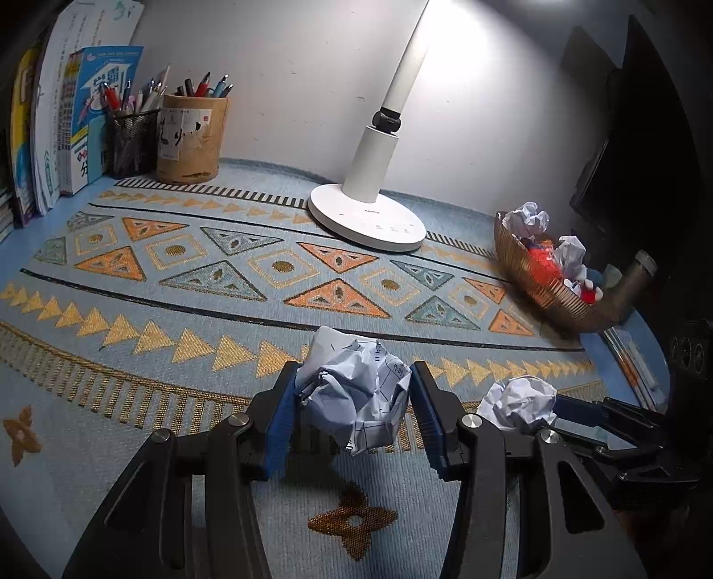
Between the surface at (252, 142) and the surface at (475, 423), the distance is 44 centimetres.
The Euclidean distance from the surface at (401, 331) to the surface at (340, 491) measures 13 centimetres.
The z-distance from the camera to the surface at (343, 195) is 35 centimetres.
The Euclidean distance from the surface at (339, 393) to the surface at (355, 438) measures 2 centimetres.
